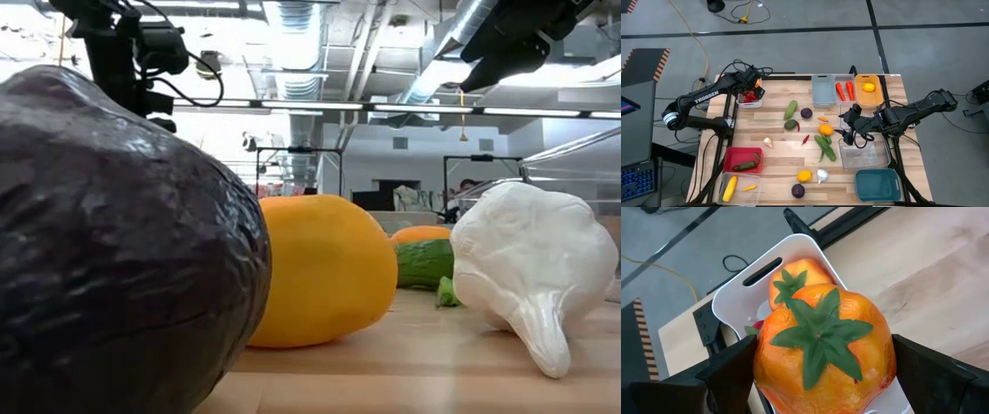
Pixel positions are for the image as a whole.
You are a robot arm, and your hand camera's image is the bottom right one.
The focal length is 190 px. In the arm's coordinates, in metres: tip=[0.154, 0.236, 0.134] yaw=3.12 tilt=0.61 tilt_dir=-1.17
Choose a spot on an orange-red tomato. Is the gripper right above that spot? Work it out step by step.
Orange-red tomato: pixel (822, 345)
Where the gripper would land: (824, 345)
Offset right in the image ~ 0.005 m
Offset up in the image ~ -0.001 m
Image right, in the arm's axes = (cos(yaw), sin(yaw)) = (cos(3.12), sin(3.12)) = (-1.000, 0.022)
Image up, in the arm's axes = (-sin(yaw), cos(yaw)) = (-0.022, -1.000)
Move = offset right * image right + offset up * image up = 0.005 * (-1.000, 0.022) + (-0.001) * (-0.022, -1.000) = (-0.005, 0.001) m
New position = tip + move = (0.154, 0.236) + (-0.005, 0.001) = (0.149, 0.237) m
Length of the move = sqrt((-0.005)**2 + 0.001**2) = 0.005 m
Lined up (within 0.02 m)? 0.005 < 0.02, so yes
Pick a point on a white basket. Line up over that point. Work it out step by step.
White basket: pixel (745, 285)
Where the gripper would land: (824, 345)
Offset right in the image ~ -0.110 m
Offset up in the image ~ 0.075 m
Image right, in the arm's axes = (cos(yaw), sin(yaw)) = (cos(3.12), sin(3.12)) = (-1.000, 0.022)
Image up, in the arm's axes = (-sin(yaw), cos(yaw)) = (-0.022, -1.000)
Move = offset right * image right + offset up * image up = -0.110 * (-1.000, 0.022) + 0.075 * (-0.022, -1.000) = (0.108, -0.077) m
New position = tip + move = (0.154, 0.236) + (0.108, -0.077) = (0.262, 0.159) m
Length of the move = sqrt(0.108**2 + (-0.077)**2) = 0.133 m
Lined up already (within 0.02 m)? 0.133 >= 0.02, so no
